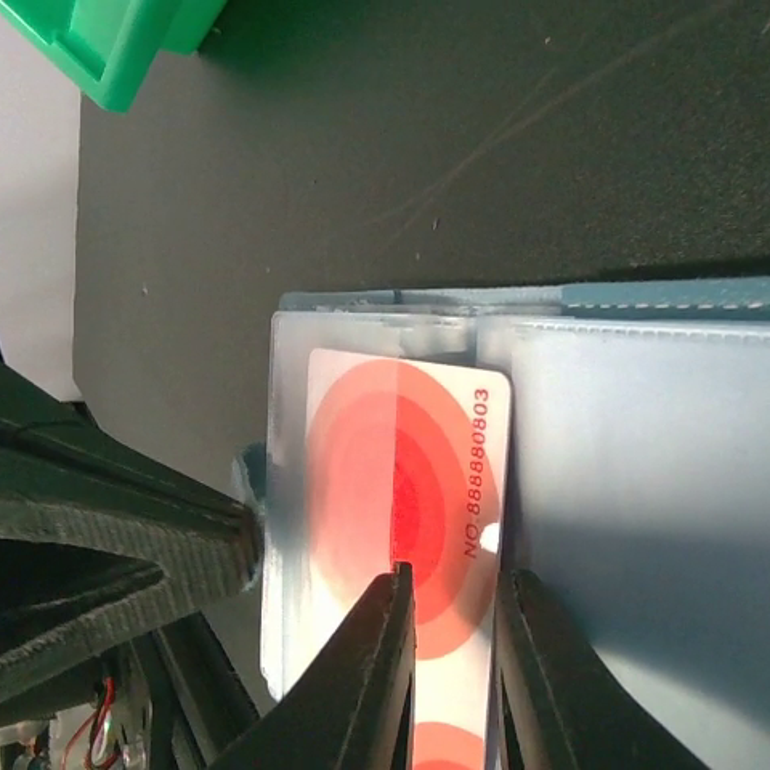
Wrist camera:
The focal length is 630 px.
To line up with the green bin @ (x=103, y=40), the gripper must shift left.
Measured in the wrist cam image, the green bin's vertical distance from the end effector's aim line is 3.3 inches up.
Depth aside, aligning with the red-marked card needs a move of 0.3 inches left and 0.6 inches up.
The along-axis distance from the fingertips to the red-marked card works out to 0.9 inches.
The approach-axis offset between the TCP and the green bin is 6.2 inches.
